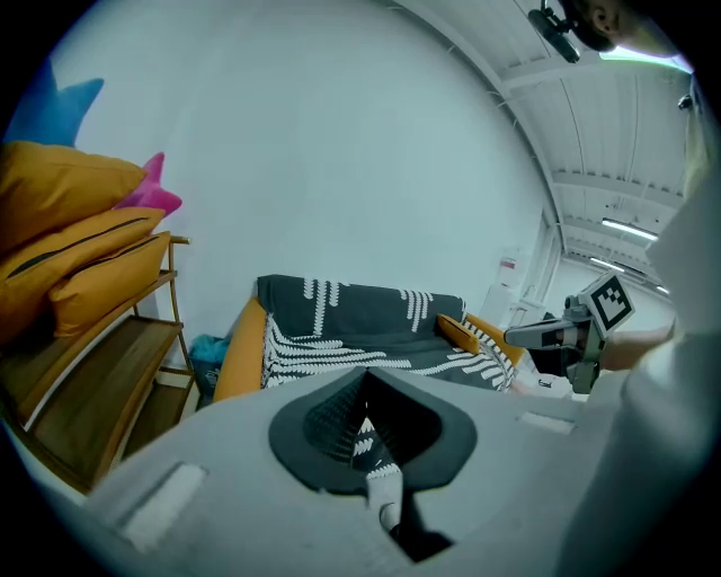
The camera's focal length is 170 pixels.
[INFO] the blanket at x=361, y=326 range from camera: 37 inches
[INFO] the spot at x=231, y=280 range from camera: 27 inches
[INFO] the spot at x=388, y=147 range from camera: 30 inches
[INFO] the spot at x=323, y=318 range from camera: 33 inches
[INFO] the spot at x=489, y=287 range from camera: 64 inches
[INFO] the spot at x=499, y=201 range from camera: 52 inches
